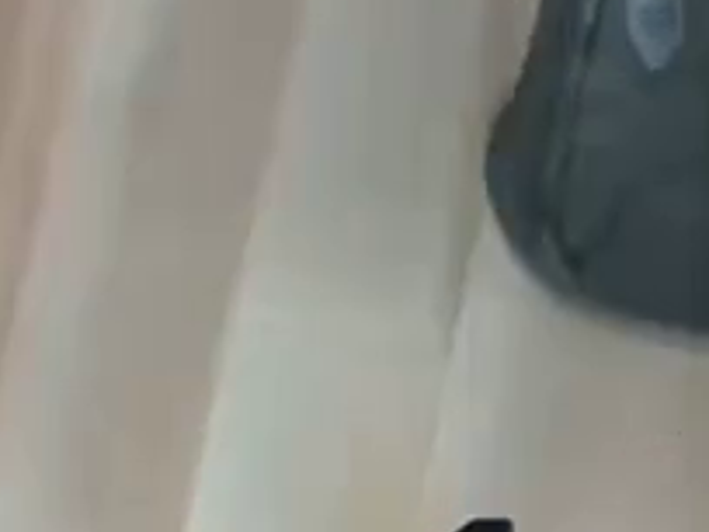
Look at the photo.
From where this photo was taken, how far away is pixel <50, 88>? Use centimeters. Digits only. 26.4
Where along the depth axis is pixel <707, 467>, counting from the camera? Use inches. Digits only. 9.0
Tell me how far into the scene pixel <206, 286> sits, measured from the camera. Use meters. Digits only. 0.252
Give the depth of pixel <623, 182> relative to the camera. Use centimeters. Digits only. 24.0
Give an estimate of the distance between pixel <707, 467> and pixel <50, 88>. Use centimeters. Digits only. 16.0
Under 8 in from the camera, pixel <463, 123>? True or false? false
